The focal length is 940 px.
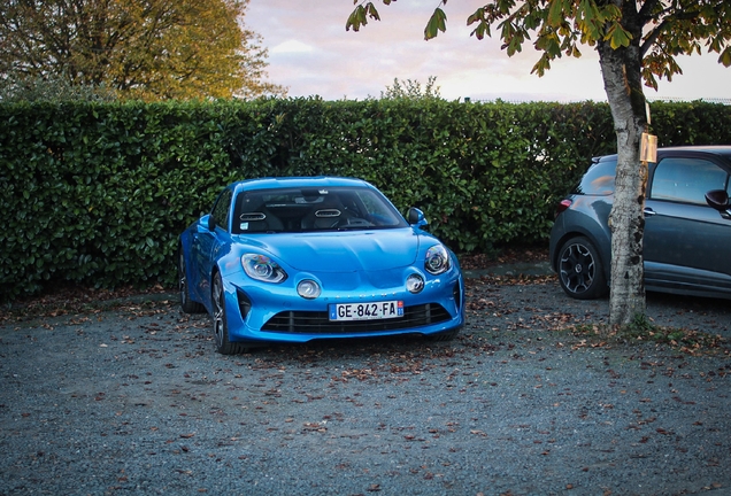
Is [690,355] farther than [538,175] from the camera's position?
No

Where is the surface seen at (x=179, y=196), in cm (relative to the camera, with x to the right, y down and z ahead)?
(-243, -67, 1223)

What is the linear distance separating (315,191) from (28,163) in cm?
448

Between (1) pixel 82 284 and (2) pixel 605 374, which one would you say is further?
(1) pixel 82 284

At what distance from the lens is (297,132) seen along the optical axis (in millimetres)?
12977

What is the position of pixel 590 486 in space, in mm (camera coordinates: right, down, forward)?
(1103, 1171, 4594)

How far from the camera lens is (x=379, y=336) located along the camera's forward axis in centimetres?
801

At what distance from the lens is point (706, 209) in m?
9.56

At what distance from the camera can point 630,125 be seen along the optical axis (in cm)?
846

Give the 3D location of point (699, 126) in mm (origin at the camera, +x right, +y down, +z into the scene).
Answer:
(5664, -2057, 15875)

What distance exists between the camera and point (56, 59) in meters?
29.1

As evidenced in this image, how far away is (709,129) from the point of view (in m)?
16.0

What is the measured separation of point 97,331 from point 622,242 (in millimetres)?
5396

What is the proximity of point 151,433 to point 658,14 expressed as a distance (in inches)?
232

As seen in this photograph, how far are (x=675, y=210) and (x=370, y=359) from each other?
403 cm

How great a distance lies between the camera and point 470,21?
8469mm

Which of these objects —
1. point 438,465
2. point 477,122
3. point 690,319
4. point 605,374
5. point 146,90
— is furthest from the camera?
point 146,90

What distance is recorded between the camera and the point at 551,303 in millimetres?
10789

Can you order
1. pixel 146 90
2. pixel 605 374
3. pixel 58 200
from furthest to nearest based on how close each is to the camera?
pixel 146 90 > pixel 58 200 > pixel 605 374

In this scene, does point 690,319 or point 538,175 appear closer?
point 690,319

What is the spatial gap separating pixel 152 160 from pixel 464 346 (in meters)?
5.77

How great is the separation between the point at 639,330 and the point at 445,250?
190cm

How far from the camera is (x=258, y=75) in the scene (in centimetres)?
3778
